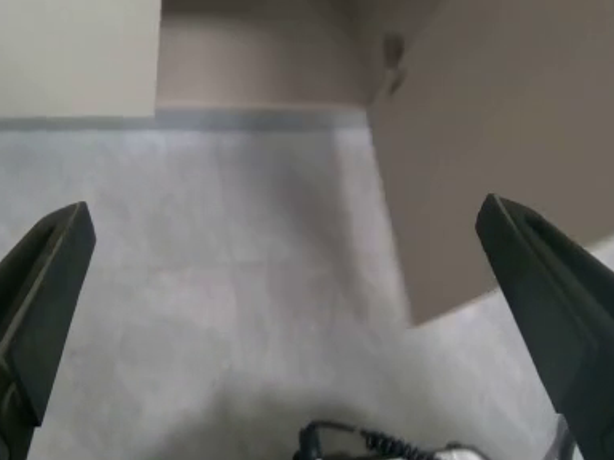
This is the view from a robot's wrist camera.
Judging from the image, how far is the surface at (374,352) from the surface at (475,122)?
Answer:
roughly 0.399 m
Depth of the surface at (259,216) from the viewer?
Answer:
roughly 0.913 m
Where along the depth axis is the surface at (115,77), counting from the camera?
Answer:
roughly 0.686 m
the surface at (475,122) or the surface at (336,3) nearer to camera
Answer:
the surface at (475,122)
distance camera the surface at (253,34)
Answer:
roughly 0.863 m
